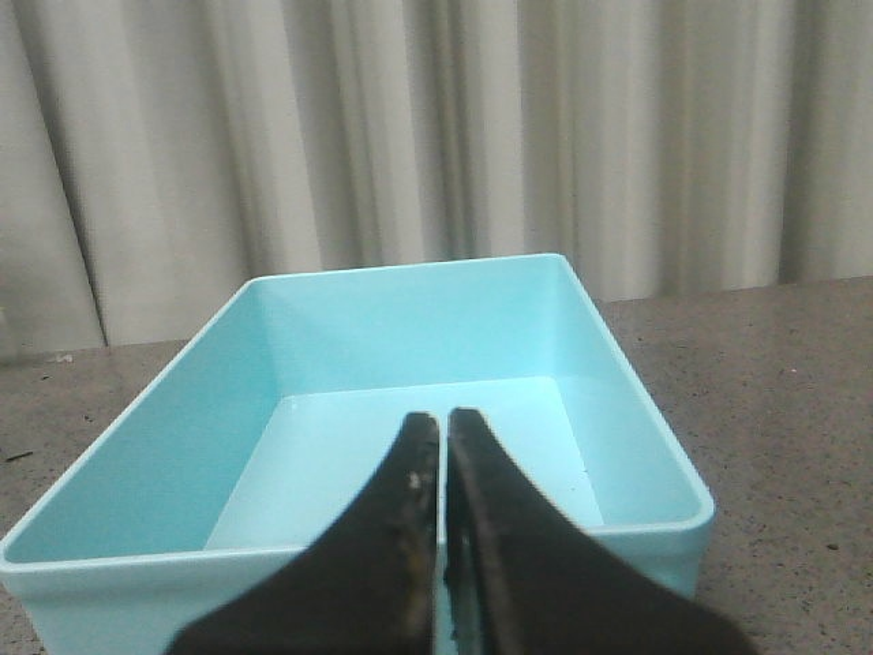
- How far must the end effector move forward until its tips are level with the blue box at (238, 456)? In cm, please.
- Approx. 27.5 centimetres.
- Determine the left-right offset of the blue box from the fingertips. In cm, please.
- 12.4 centimetres to the left.
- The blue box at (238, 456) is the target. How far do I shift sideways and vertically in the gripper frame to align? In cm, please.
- 12.4 centimetres to the left; 17.4 centimetres down.
